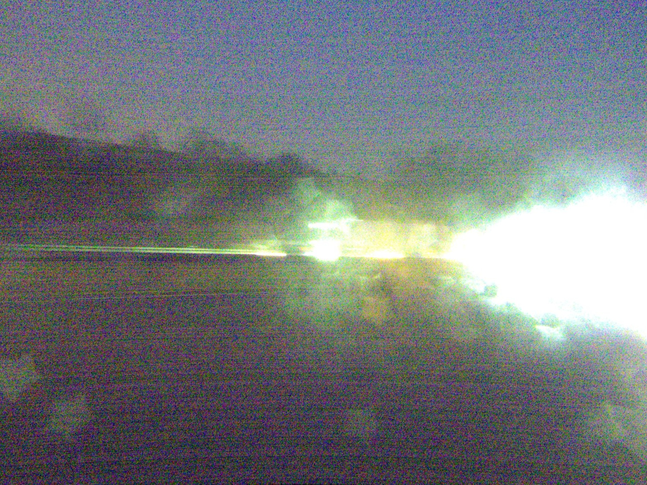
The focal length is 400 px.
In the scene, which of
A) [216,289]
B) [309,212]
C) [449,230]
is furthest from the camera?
[309,212]

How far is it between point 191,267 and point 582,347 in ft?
36.1

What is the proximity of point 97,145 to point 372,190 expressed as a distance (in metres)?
38.4

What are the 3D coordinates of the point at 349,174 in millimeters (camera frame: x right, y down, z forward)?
(3925, -9814, 60109)

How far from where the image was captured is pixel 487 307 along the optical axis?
10.5m

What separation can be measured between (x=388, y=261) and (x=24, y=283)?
13.4 meters

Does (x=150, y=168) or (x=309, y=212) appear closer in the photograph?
(x=150, y=168)

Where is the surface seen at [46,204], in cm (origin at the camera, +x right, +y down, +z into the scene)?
(-2413, -318, 3382)

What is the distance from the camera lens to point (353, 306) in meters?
9.84

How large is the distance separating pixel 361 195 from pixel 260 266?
43.9 metres

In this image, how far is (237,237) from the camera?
4070 cm

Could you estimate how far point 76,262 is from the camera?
11526mm

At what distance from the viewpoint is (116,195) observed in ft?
123

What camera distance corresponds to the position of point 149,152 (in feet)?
147

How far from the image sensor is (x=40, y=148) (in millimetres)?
32715

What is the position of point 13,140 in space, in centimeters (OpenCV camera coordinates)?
(-2902, -916, 3628)

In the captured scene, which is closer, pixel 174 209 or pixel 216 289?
pixel 216 289

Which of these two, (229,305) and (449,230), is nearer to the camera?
(229,305)

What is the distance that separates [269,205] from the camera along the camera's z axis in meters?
45.3

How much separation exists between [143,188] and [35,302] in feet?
106

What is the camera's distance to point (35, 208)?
108 feet

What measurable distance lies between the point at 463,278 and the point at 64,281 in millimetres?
17208

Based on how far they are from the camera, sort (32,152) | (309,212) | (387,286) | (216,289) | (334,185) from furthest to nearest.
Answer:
(334,185), (309,212), (32,152), (387,286), (216,289)
